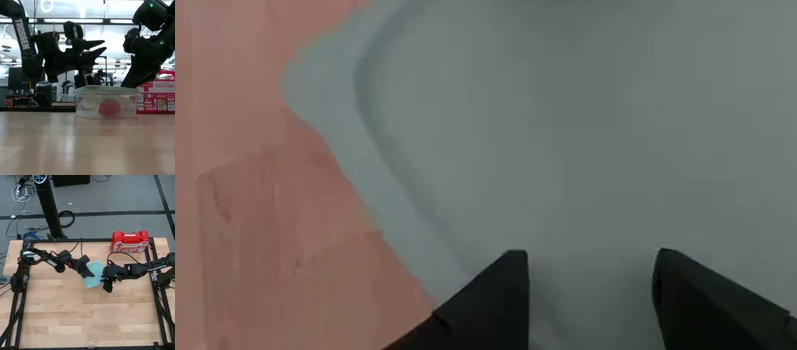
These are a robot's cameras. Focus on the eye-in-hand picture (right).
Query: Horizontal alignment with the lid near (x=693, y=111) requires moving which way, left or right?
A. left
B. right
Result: B
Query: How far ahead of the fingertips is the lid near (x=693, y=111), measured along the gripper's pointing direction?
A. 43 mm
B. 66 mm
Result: A
